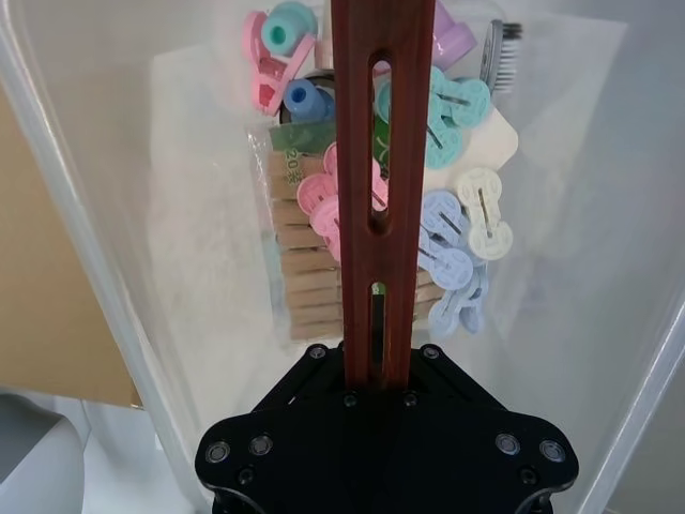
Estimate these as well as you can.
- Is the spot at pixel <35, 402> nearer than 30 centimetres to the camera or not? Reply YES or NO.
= NO
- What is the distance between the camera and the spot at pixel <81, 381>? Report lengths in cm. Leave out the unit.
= 44.5
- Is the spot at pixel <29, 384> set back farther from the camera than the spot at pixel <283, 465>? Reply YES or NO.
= YES
